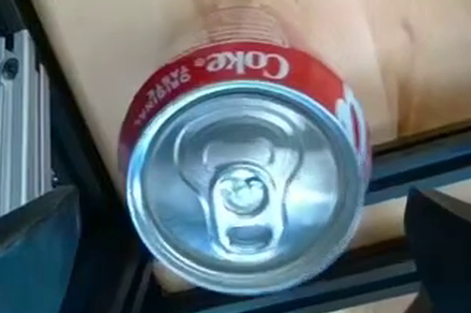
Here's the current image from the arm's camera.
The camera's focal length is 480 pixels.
**What's the approach-axis offset to the red soda can at (245,186) from the fingertips?**
0.016 metres

